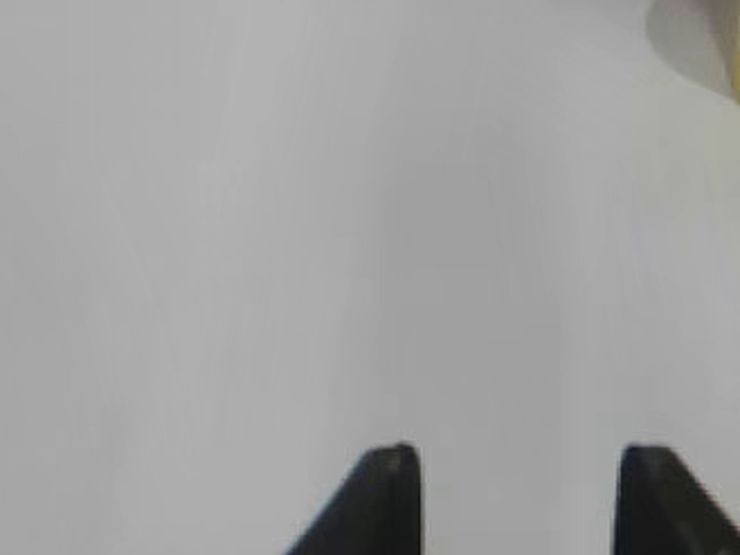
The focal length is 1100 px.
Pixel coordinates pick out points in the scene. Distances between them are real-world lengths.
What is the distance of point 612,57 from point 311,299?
0.159 m

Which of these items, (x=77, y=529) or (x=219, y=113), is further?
(x=219, y=113)

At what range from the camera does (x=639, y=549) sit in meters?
0.101

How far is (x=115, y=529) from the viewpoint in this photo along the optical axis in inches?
12.63

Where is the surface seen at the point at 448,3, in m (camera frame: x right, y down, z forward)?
(0.033, -0.115, 0.457)

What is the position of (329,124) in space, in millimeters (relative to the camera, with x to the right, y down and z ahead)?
(-15, -58, 417)

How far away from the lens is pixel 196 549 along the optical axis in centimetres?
31.3

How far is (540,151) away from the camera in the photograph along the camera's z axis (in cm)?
39.4

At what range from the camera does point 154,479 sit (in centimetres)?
33.0

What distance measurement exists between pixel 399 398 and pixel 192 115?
0.157 meters

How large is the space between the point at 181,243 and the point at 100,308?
34mm

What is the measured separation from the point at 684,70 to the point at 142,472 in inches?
9.58

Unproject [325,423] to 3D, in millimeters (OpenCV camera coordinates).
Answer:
(-13, 43, 333)

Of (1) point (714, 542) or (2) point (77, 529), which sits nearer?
(1) point (714, 542)

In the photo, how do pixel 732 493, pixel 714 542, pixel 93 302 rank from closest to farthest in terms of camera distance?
pixel 714 542
pixel 732 493
pixel 93 302

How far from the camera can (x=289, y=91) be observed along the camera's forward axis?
43.2 centimetres

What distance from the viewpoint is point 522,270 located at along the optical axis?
0.359 m

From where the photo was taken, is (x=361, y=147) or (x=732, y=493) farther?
(x=361, y=147)

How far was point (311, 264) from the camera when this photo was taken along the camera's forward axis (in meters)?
0.374

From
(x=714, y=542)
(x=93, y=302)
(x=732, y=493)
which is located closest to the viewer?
(x=714, y=542)

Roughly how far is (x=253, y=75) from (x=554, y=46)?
0.120m

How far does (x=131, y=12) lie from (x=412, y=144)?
0.150 metres

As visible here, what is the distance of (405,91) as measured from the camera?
424 mm
